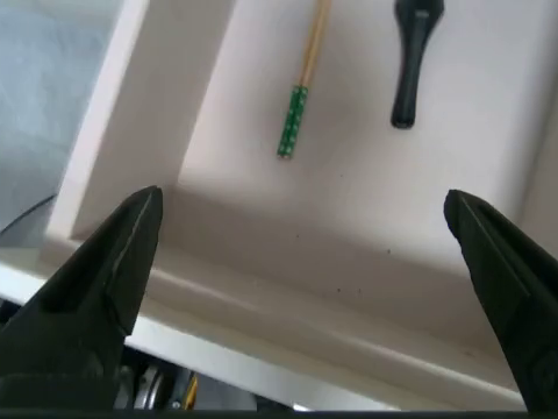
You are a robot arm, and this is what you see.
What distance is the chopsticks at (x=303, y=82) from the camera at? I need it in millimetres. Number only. 400
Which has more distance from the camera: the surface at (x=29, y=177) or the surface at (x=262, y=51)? surface at (x=29, y=177)
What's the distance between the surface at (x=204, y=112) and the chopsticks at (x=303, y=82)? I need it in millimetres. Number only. 111
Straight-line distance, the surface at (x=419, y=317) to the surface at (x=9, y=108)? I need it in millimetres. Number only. 1004
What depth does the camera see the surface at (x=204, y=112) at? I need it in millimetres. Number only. 407
